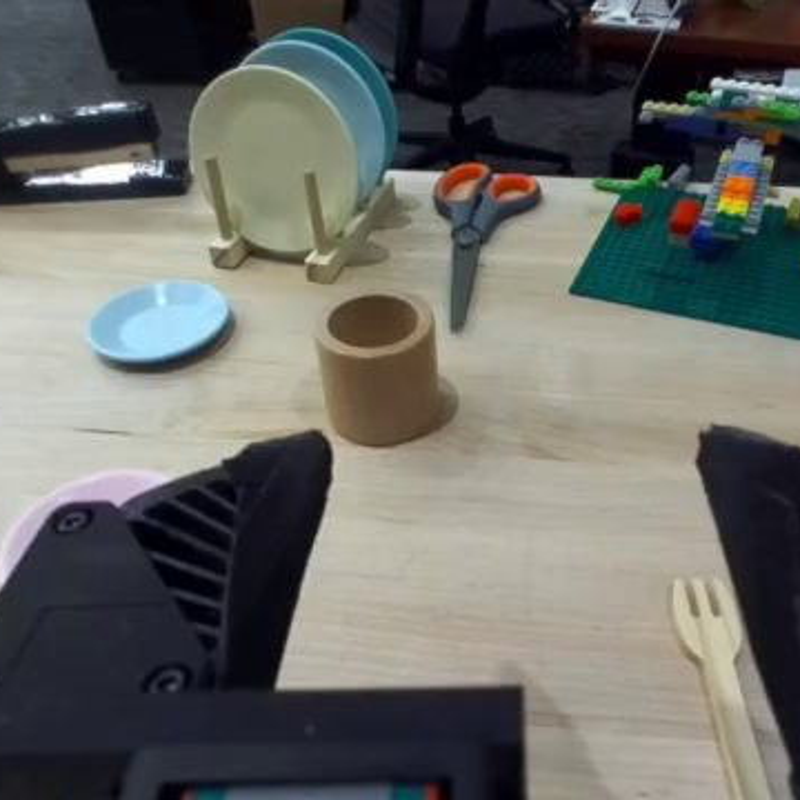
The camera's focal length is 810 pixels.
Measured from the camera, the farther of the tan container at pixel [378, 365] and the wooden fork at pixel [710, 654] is the tan container.
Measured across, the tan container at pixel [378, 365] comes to 56 mm.
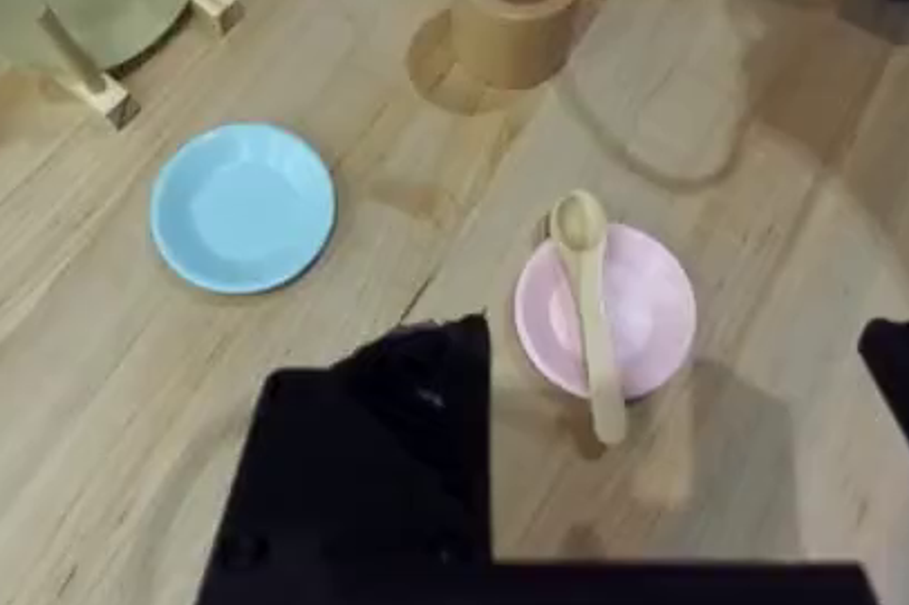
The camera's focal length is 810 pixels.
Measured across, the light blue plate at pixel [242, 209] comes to 79 mm.
